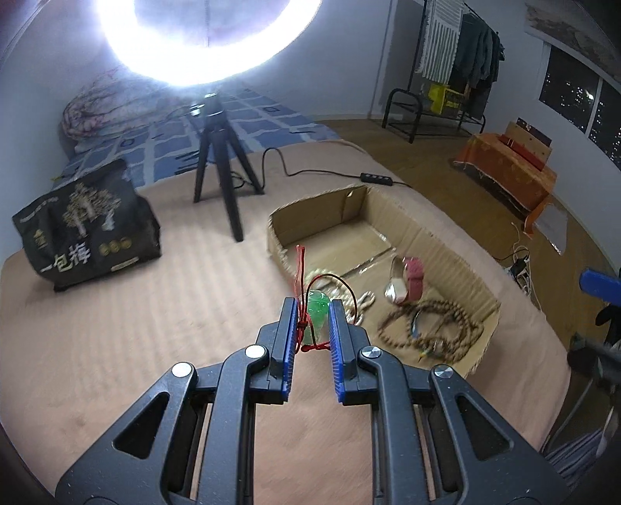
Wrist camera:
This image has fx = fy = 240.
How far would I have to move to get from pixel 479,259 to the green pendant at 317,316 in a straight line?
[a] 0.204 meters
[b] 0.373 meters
[b]
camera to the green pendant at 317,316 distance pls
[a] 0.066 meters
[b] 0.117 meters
[b]
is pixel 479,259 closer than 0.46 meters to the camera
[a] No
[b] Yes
[b]
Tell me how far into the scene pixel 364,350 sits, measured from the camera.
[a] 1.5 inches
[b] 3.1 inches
[b]
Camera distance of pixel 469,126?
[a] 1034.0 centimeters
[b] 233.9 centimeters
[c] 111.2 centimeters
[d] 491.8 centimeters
[b]
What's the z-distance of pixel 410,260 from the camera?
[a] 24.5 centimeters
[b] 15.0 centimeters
[a]
